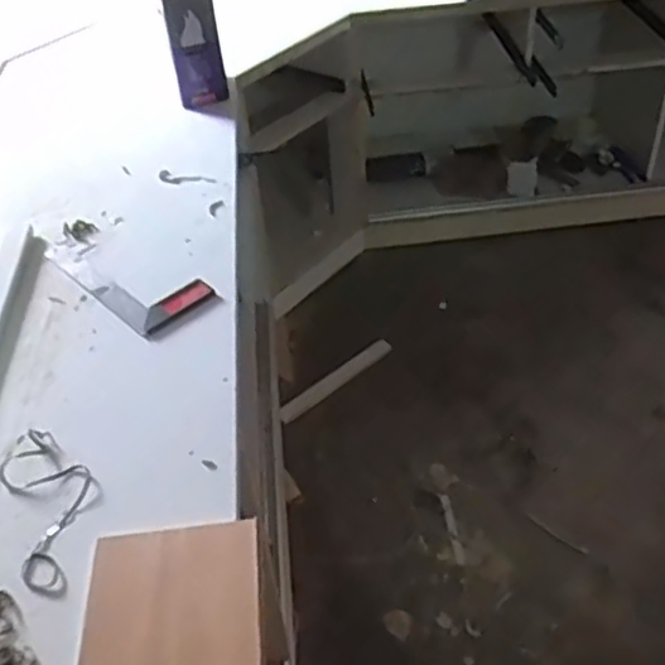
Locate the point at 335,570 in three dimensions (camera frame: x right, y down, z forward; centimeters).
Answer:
(0.6, 51.6, 166.2)

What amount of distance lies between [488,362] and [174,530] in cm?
142.3

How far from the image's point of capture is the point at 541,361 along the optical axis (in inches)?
79.30

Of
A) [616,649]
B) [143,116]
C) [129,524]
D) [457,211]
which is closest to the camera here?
[129,524]

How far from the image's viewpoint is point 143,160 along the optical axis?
1467 millimetres

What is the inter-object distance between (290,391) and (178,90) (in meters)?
0.841

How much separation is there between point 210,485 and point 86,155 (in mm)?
889

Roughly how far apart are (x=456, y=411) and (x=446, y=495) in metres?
0.284

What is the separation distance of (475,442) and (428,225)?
0.961m

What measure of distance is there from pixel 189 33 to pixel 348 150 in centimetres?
88.3

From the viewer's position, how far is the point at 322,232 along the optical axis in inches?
94.56

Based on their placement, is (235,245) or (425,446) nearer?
(235,245)

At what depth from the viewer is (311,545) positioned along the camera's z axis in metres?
1.701

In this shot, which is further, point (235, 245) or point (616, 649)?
point (616, 649)

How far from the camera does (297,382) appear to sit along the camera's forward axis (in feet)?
6.835

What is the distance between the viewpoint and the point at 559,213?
2509 mm

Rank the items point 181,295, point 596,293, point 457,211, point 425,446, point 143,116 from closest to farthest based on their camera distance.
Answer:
1. point 181,295
2. point 143,116
3. point 425,446
4. point 596,293
5. point 457,211

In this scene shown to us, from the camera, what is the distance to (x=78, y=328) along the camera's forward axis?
3.620 feet

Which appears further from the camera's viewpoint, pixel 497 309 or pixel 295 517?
pixel 497 309

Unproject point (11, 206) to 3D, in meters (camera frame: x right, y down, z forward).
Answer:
(-0.580, -0.228, 1.370)

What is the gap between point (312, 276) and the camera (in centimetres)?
220.4

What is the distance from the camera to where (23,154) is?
1.536m

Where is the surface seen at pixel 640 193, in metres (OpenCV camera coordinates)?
(1.040, -0.469, 2.554)
